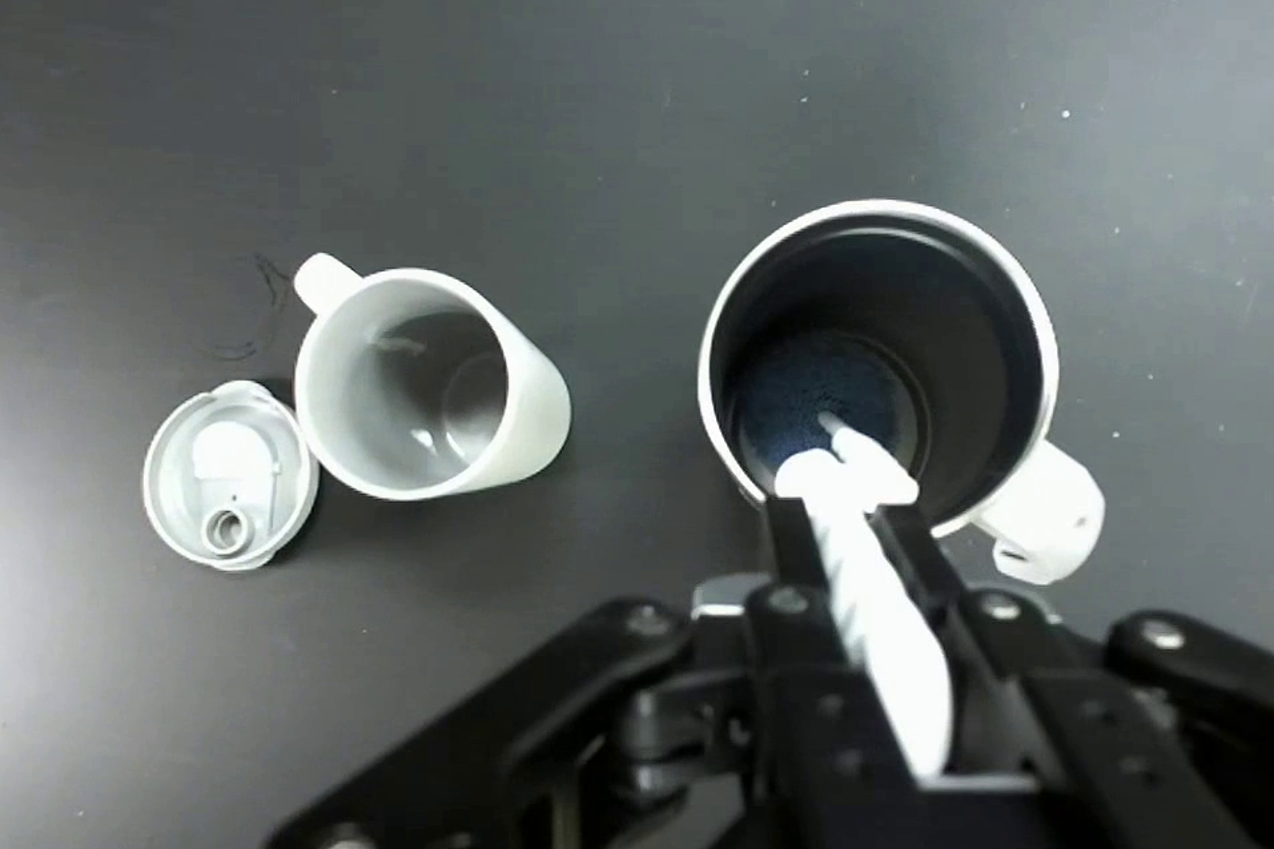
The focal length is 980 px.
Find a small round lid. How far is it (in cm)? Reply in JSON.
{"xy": [232, 469], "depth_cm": 48.7}
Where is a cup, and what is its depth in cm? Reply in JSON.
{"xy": [433, 409], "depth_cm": 47.0}
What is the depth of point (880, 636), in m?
0.133
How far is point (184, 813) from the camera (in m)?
0.500
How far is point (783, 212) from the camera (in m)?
0.472
